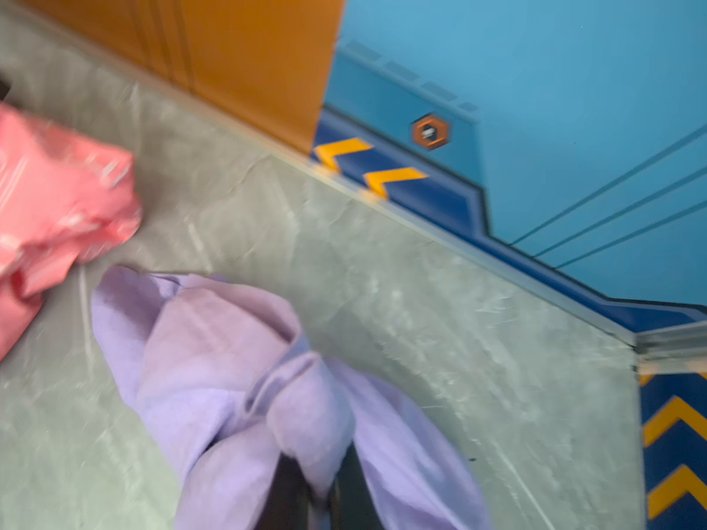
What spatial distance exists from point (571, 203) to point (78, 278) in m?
0.565

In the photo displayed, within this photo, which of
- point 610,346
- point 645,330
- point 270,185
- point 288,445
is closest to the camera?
point 288,445

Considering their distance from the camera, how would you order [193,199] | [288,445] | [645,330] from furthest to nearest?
[645,330], [193,199], [288,445]

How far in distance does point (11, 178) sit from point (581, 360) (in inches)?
25.17

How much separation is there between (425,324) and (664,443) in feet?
1.240

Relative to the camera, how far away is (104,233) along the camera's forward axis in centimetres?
27.5

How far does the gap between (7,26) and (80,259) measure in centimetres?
39.2

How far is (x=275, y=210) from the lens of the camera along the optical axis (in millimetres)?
388

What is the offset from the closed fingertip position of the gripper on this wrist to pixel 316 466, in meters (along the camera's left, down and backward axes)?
(-0.003, -0.004, 0.024)

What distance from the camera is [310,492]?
0.067m

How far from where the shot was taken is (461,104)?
0.327 m

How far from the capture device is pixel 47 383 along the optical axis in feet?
0.833

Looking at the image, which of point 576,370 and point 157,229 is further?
point 576,370

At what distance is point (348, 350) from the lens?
0.354 metres

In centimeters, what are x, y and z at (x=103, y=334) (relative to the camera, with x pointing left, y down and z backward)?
(23.8, 6.2, -25.8)

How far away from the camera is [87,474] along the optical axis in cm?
24.3

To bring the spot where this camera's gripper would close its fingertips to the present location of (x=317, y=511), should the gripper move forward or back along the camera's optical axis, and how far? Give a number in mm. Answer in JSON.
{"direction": "back", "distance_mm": 28}

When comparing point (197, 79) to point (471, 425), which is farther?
point (197, 79)

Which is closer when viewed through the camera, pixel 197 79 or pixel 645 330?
pixel 197 79

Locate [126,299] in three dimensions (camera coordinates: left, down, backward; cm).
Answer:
(22.9, 3.2, -27.6)

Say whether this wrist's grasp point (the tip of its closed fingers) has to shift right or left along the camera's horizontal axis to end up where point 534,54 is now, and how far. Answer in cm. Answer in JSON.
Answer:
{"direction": "right", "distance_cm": 16.8}

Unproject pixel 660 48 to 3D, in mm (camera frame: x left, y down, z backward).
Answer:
(-230, -154, -251)

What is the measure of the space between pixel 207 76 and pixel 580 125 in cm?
45.5

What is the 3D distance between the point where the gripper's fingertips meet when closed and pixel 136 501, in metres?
0.280

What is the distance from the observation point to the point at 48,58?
1.188ft

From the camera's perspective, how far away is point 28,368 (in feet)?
0.829

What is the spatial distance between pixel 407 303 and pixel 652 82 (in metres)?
0.286
